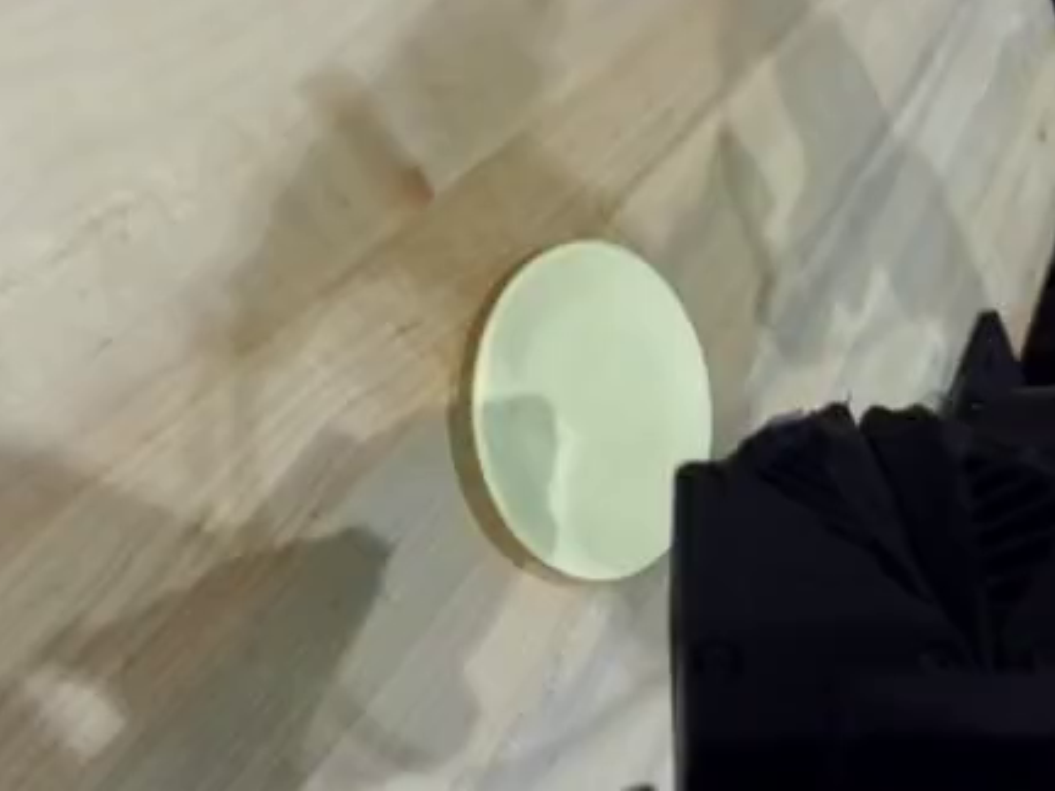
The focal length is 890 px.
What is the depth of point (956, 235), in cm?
58.7
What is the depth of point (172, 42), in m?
0.21
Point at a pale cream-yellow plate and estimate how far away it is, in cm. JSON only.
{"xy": [592, 411], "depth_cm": 30.6}
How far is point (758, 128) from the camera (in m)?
0.41
